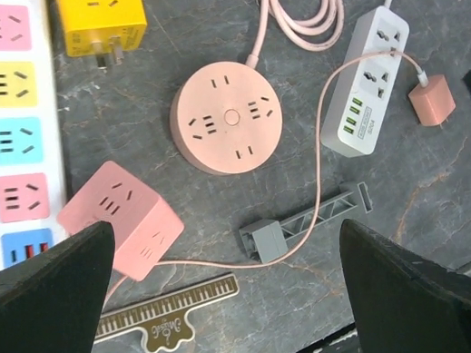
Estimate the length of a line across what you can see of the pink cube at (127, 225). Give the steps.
Real size ≈ 7.9 cm
Opposite edges: (81, 188), (163, 254)
Size in the image = sqrt((163 - 81)^2 + (254 - 188)^2) = 105 px
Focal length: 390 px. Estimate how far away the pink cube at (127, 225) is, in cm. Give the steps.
Depth = focal length * real size / size in the image = 390 * 7.9 / 105 = 29.3 cm
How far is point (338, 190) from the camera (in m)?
0.422
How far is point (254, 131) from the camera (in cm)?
35.6
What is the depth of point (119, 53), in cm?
31.8
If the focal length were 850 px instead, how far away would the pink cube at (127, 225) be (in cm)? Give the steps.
Depth = focal length * real size / size in the image = 850 * 7.9 / 105 = 64.0 cm
